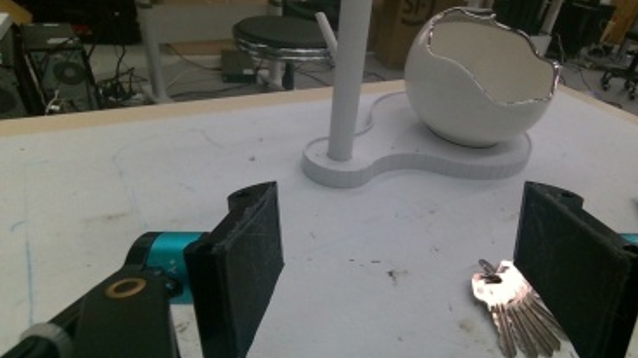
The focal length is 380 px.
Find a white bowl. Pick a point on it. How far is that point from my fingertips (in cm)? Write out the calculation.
Where the fingertips would meet: at (398, 229), depth ≈ 11.4 cm
White bowl: at (467, 104), depth ≈ 30.6 cm
Ahead = object depth - fingertip depth = 30.6 - 11.4 = 19.2 cm
Right of the fingertips ≈ 7.3 cm
Down from the fingertips ≈ -8.9 cm
Total distance = √(ahead² + right² + down²) = √(19.2² + 7.3² + (-8.9)²) = 22.4 cm
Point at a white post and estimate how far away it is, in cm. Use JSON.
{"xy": [355, 14], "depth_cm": 23.6}
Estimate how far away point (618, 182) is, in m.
0.37
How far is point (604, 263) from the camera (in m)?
0.07
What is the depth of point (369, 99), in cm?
42.4
